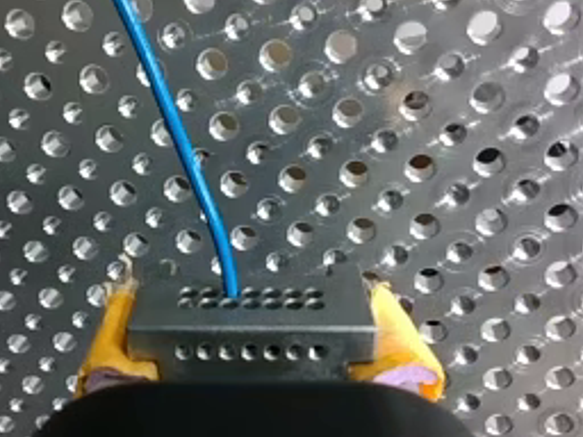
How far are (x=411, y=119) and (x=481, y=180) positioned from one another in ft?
0.097

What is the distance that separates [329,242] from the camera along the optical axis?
232 millimetres

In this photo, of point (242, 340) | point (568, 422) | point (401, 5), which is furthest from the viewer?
point (568, 422)

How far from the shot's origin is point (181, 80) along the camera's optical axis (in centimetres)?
21.5

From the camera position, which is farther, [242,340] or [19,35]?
[19,35]

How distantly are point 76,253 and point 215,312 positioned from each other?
146mm

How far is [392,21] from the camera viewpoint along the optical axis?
0.657 feet

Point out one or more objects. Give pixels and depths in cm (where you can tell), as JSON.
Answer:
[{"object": "single blue cable", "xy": [169, 119]}, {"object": "table", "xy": [527, 153], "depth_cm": 21.2}]

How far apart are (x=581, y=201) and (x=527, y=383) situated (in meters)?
0.069

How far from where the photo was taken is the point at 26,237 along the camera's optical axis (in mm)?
247

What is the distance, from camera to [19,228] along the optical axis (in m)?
0.246

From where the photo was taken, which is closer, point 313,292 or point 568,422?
point 313,292

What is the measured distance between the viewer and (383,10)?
199 millimetres

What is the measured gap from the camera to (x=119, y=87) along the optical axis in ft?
0.716

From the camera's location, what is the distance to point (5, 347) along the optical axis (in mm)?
270

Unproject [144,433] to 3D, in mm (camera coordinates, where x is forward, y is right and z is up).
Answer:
(77, -17, -24)

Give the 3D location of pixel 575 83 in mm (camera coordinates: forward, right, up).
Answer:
(202, 80, 38)

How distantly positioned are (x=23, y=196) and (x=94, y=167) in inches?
1.24
